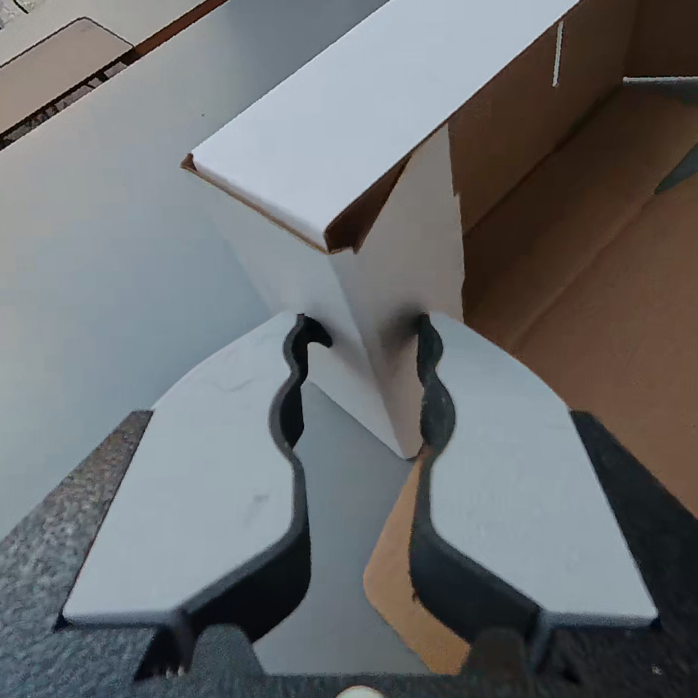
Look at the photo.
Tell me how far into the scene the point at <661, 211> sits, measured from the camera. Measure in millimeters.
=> 209 mm.
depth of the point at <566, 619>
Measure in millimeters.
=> 60 mm.
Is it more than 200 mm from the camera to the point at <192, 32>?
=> Yes.
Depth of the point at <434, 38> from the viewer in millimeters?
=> 119 mm.
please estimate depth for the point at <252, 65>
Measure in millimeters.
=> 341 mm.
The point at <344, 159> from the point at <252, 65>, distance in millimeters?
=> 283 mm.
